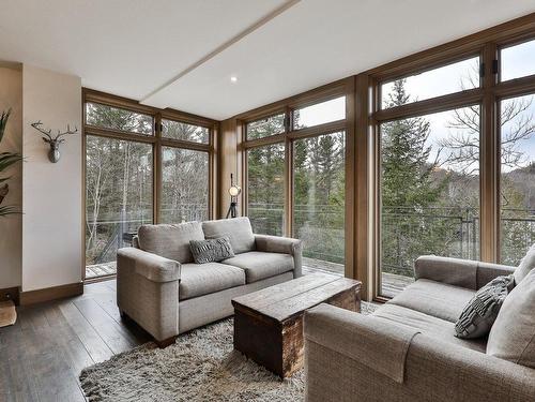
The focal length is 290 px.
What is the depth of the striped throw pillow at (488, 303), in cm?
135.9
